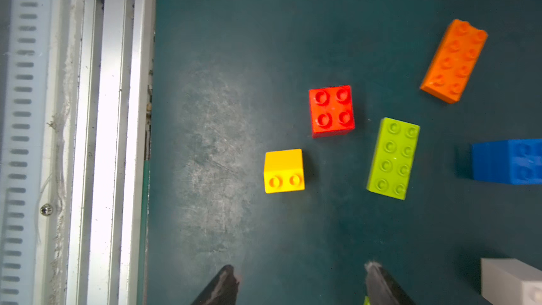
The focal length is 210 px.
Q1. A cursor meant for the blue brick at (512,161) was placed on the lime green brick at (398,133) by mistake. Which direction, as seen in this photo, corrects it: right or left?
1. left
2. right
A1. 2

Q2. In a horizontally flipped copy of this photo, which side of the lime green brick at (398,133) would the blue brick at (512,161) be on: left or right?
1. right
2. left
A2. 2

